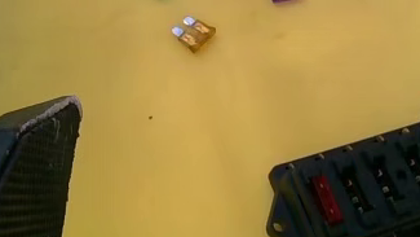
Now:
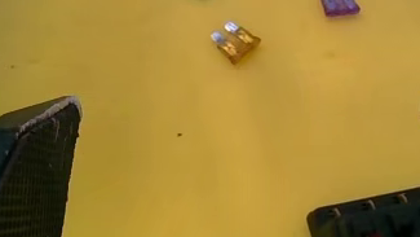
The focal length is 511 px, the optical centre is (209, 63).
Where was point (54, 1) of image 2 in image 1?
[30, 15]
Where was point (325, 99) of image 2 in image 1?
[277, 73]
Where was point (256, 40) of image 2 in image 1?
[212, 30]
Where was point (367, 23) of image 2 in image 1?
[311, 5]
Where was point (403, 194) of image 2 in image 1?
[350, 146]
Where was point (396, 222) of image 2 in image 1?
[339, 165]
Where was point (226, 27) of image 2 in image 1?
[185, 22]
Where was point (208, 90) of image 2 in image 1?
[173, 76]
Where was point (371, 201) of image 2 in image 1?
[322, 154]
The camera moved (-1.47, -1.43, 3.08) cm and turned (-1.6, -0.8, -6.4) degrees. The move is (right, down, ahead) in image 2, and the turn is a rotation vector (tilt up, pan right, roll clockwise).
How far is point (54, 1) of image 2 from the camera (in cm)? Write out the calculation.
Match in image 1: (30, 15)
Lens distortion: small
Corrected for the turn = (30, 15) rotated by (1.6, 0.8, 6.4) degrees = (45, -18)
Shift in y = -18 - 1 = -19 px
Pixels from centre = -18 - 63 = -81 px
Depth = (focal length * move down - pixels from centre * move ahead) / shift = (511 * (-1.43) - (-81) * 3.08) / (-19) = (-730.73 - (-249.48)) / (-19) = -481.25 / (-19) = 25.3 cm
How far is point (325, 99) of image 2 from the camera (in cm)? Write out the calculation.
Match in image 1: (277, 73)
Lens distortion: small
Corrected for the turn = (277, 73) rotated by (1.6, 0.8, 6.4) degrees = (283, 67)
Shift in x = 283 - 325 = -42 px
Pixels from centre = 283 - 209 = 74 px
Depth = (focal length * move right - pixels from centre * move ahead) / shift = (511 * (-1.47) - 74 * 3.08) / (-42) = (-751.17 - 227.92) / (-42) = -979.09 / (-42) = 23.3 cm
